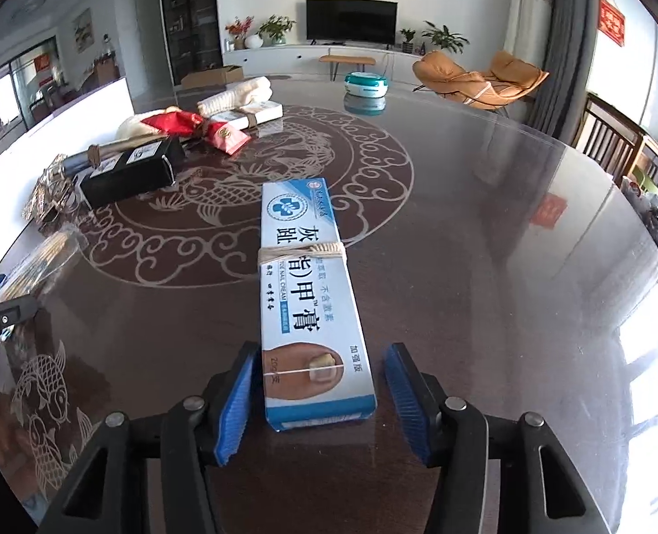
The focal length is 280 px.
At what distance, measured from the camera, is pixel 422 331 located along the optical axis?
144 mm

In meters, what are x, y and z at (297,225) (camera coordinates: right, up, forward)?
(-0.018, 0.023, 0.157)

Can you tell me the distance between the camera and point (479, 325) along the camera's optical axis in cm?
14.6

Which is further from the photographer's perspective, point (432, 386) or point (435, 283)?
point (435, 283)

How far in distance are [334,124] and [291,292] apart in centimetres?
27.8

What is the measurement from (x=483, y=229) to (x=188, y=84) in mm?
3380

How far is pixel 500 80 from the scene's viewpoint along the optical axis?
1.460 m

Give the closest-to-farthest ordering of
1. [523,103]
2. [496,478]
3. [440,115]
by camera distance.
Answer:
[496,478], [440,115], [523,103]

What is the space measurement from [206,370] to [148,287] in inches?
3.01

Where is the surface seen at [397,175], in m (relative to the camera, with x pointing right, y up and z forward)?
(0.063, 0.085, 0.246)

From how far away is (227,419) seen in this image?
0.234 ft

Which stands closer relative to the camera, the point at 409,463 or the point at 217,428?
the point at 217,428

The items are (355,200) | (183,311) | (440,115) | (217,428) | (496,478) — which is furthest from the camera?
(440,115)

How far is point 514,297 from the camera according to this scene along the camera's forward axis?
0.521 feet

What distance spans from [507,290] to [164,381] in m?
0.216

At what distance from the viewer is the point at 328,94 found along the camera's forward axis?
43.5 centimetres

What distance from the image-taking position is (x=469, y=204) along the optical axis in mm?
223

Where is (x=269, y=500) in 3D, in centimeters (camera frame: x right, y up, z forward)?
(-2.5, -10.0, 8.7)

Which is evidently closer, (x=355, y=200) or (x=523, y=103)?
(x=355, y=200)

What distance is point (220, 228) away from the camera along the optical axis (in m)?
0.194

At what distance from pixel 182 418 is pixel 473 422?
8.5 cm

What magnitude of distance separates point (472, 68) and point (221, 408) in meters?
3.103

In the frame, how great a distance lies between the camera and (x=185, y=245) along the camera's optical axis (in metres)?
0.183
